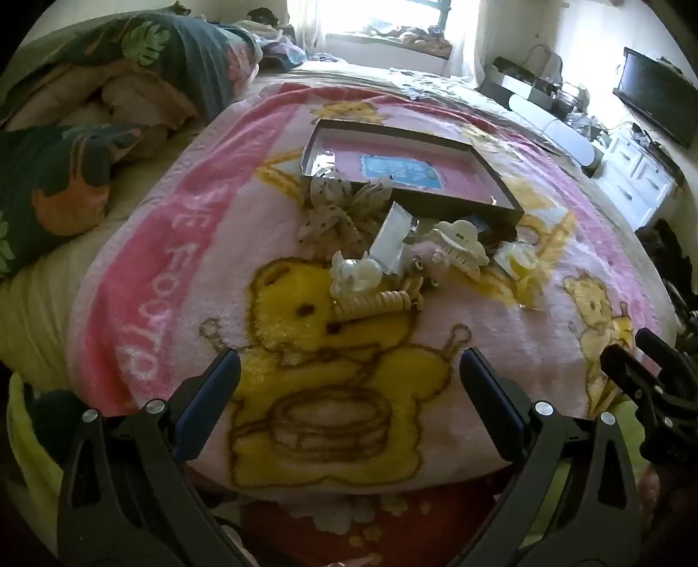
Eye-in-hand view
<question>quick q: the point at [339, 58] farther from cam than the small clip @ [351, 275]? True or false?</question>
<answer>True.</answer>
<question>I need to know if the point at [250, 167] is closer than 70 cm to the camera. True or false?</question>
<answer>True.</answer>
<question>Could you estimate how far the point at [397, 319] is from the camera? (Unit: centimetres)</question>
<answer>21.5</answer>
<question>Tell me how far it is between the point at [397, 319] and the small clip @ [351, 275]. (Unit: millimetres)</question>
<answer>53</answer>
